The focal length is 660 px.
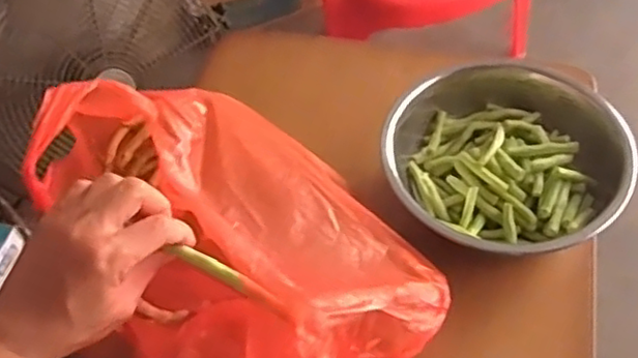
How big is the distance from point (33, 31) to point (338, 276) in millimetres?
923

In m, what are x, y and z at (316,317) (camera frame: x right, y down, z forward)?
(-0.001, 0.095, 0.457)

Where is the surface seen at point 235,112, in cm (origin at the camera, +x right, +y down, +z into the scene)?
(-8.1, -6.6, 66.2)

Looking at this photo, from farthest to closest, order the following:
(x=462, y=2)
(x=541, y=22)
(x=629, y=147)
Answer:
(x=541, y=22) > (x=462, y=2) > (x=629, y=147)

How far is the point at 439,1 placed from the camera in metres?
1.26

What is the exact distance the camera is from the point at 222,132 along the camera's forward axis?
2.042ft

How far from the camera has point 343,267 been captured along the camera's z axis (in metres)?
0.56

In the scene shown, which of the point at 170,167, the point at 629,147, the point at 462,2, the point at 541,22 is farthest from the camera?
the point at 541,22

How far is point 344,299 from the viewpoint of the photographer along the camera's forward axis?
0.48 m

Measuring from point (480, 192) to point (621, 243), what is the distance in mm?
700

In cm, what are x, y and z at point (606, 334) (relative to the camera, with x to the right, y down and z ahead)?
(49.3, 26.7, 110.5)

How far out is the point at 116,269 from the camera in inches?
16.97

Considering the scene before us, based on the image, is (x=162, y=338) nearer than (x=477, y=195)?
Yes

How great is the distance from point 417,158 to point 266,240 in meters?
0.22

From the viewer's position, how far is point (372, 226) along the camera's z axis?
599 mm

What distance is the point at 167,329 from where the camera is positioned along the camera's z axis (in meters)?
0.59

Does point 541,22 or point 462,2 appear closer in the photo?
point 462,2

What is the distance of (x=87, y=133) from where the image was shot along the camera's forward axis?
642 millimetres

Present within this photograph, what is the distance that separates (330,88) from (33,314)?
51.5cm

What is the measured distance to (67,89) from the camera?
0.54 m

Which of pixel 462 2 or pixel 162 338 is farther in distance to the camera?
pixel 462 2

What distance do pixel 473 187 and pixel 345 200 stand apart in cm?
13.4

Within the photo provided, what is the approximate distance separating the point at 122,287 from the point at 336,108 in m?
0.44
